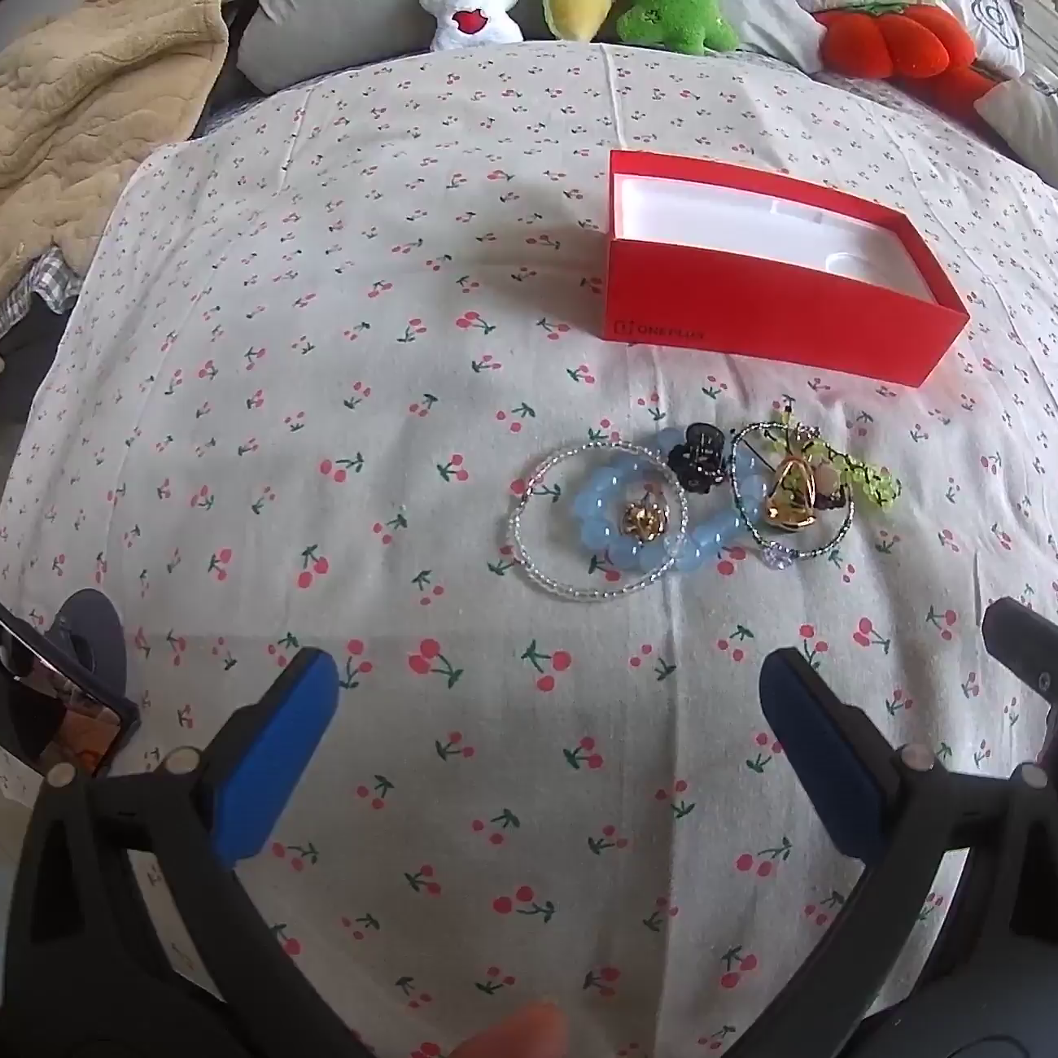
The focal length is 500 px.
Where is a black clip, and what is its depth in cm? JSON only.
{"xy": [694, 465], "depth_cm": 17.7}
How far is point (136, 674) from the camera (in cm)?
16.8
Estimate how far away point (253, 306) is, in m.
0.244
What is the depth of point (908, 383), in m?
0.206
